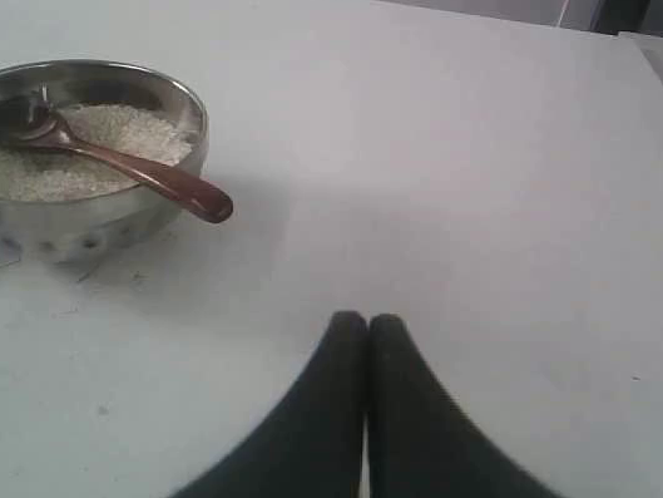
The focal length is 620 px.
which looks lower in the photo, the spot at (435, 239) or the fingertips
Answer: The fingertips
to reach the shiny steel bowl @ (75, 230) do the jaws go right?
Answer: No
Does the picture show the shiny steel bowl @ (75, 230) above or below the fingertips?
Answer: Above
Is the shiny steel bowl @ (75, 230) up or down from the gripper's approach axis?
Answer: Down
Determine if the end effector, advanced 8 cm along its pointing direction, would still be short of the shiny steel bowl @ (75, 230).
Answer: Yes
